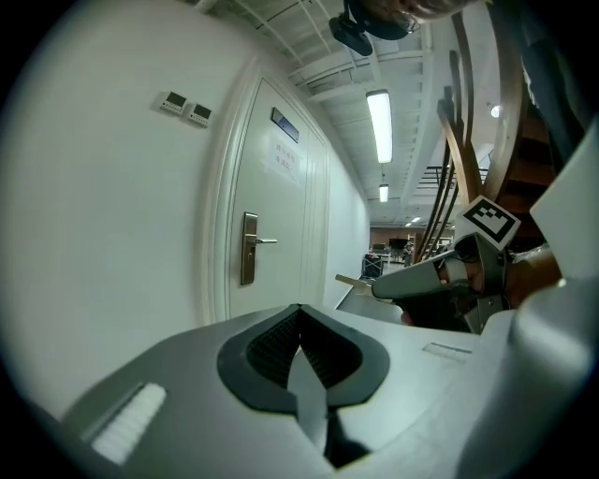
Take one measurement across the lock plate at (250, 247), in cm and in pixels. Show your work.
Physical size ≈ 32.6 cm
Edge pixels: (248, 284), (250, 213)
Size in pixels = √((250 - 248)² + (284 - 213)²) = 71 px
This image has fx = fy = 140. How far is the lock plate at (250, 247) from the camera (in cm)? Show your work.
Distance from the camera = focal length · physical size / size in pixels = 140 · 32.6 / 71 = 64.3 cm
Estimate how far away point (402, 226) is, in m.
4.074
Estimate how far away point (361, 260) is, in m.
3.469
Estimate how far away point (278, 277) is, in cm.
80.2
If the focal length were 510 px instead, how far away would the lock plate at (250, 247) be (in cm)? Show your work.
Distance from the camera = focal length · physical size / size in pixels = 510 · 32.6 / 71 = 234.2 cm
